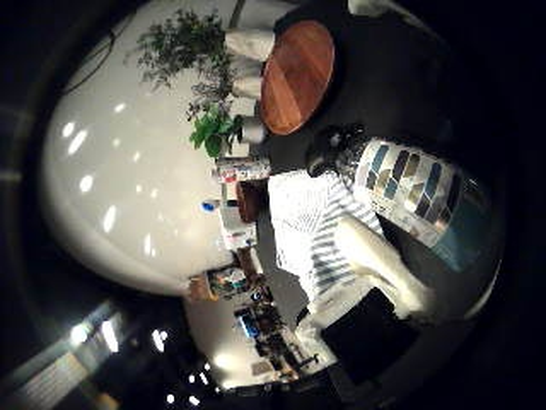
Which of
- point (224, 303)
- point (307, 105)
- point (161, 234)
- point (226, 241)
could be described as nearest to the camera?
point (307, 105)

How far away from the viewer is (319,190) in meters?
0.24

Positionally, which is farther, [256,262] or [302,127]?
[256,262]

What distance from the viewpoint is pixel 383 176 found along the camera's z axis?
7.7 centimetres

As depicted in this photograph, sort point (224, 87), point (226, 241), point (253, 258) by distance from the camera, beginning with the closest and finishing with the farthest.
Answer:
point (224, 87) → point (226, 241) → point (253, 258)

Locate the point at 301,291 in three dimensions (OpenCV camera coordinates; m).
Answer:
(0.095, 0.283, 0.357)

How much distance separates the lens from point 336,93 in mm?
153

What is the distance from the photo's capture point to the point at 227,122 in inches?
11.43

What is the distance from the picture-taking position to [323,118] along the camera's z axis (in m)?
0.20

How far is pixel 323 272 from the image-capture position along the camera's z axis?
5.84 inches

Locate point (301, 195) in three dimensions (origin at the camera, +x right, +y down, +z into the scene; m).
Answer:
(0.068, -0.016, 0.292)

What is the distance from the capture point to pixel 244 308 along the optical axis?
13.779ft

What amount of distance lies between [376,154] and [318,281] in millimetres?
150

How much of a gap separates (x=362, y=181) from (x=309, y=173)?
87 millimetres

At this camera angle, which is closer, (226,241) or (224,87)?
(224,87)

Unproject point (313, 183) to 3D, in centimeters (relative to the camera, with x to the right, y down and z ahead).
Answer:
(8.1, -3.7, 24.3)

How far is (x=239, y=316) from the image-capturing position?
392.1 centimetres

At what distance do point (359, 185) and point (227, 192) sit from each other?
0.91m

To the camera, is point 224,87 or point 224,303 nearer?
point 224,87

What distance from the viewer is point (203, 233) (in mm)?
1173

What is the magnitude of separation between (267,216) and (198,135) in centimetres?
39.5

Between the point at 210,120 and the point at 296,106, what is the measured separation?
248 millimetres

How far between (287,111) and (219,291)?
1872 mm
